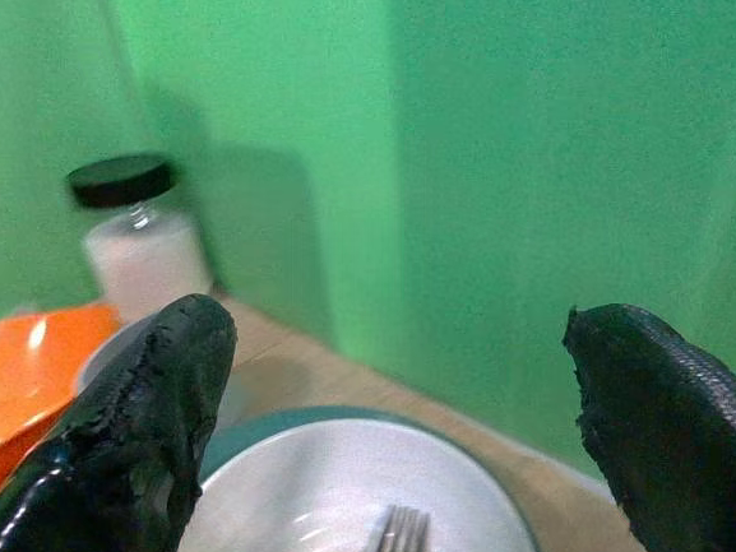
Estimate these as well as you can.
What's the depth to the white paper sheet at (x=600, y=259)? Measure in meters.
This image doesn't seem to have a white paper sheet in it.

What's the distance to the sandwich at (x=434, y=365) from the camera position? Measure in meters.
I don't see any sandwich in this image.

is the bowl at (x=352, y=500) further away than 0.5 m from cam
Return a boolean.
False

